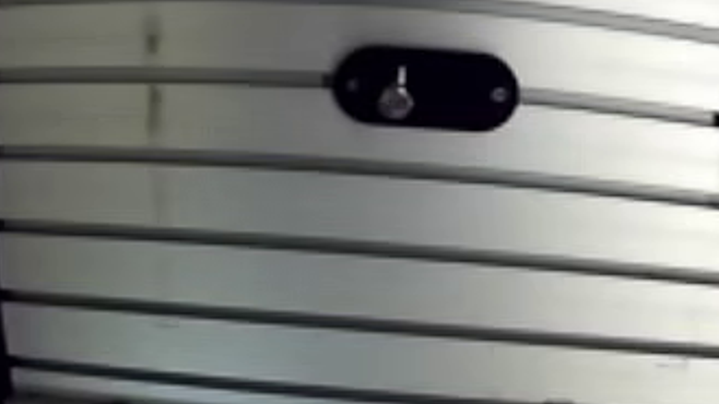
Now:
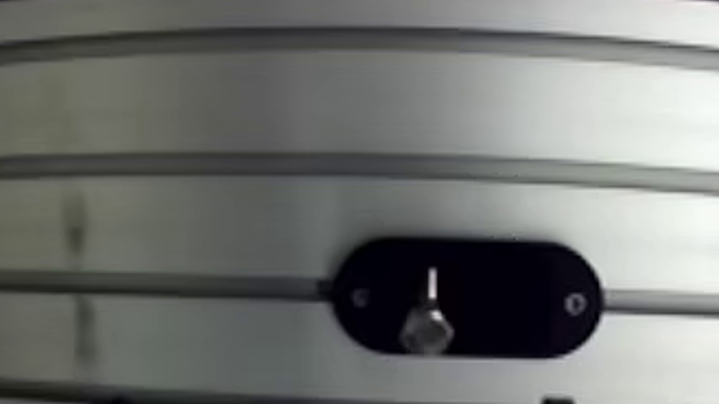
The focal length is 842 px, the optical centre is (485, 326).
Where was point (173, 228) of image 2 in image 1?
[224, 37]
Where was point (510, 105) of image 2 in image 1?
out of view
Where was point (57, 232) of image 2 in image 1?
[138, 39]
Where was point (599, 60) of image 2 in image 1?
out of view
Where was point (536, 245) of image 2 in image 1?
[475, 55]
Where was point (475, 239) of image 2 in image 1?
[433, 49]
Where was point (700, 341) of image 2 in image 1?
[591, 129]
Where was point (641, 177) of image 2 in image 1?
[553, 13]
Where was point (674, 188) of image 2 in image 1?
[576, 22]
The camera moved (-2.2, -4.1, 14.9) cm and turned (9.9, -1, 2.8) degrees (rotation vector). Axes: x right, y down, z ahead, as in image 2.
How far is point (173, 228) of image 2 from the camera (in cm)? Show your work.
Match in image 1: (224, 37)
Lens distortion: too large to triangulate
Depth: about 32.3 cm
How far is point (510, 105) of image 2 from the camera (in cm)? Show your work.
Match in image 1: out of view, so can't triangulate
Depth: about 31.5 cm
